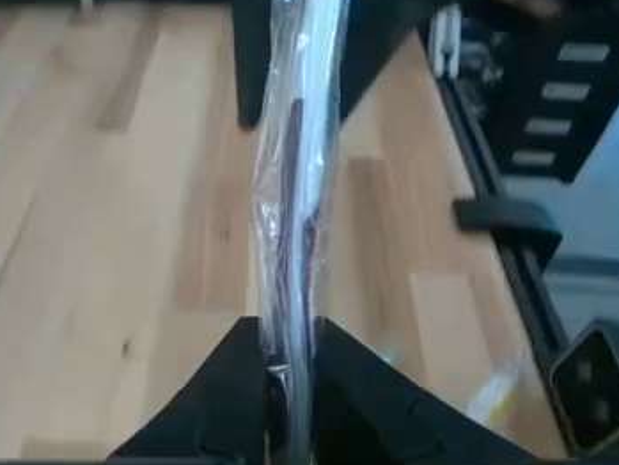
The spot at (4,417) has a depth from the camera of 9.2in.
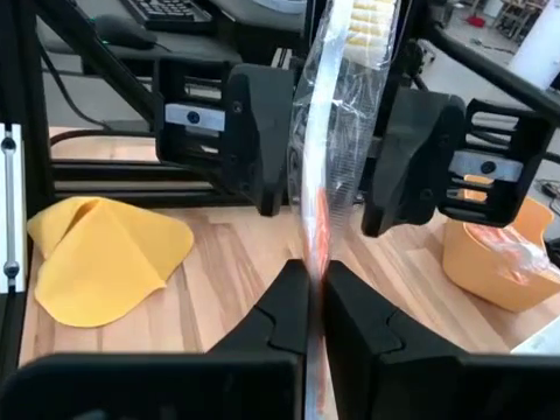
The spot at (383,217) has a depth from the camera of 4.6in.
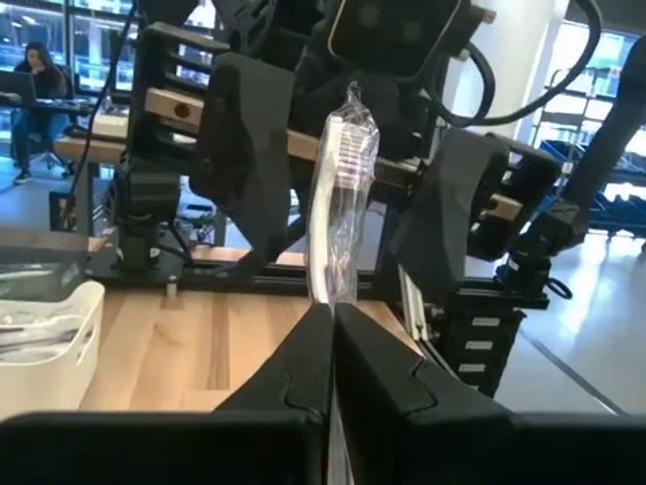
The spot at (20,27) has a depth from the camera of 137.4in.
